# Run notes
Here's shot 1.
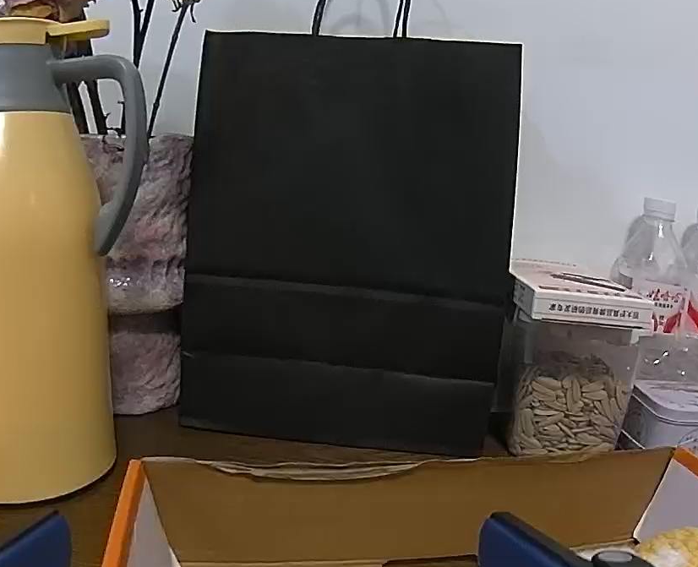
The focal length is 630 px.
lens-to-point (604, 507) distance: 34.7 cm
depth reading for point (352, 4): 55.0 cm
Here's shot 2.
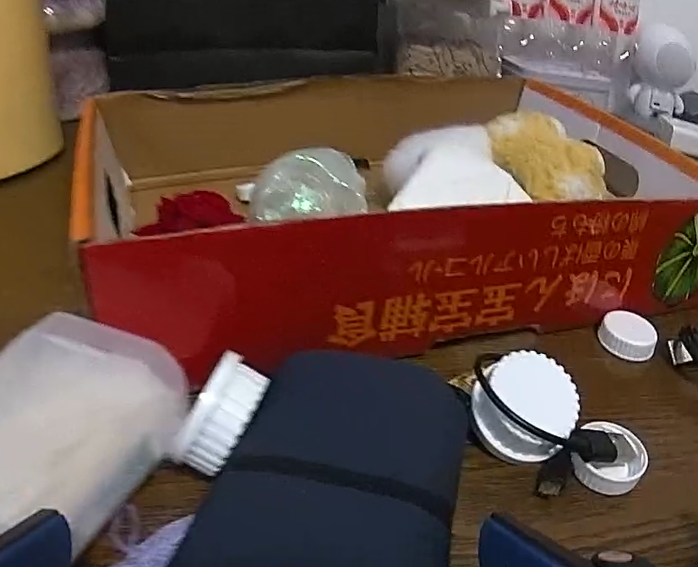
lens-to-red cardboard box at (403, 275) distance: 23.6 cm
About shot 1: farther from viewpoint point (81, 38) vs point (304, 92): point (304, 92)
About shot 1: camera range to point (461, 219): 46.4 cm
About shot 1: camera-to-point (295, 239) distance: 48.1 cm
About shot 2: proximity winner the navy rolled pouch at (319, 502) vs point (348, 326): the navy rolled pouch at (319, 502)
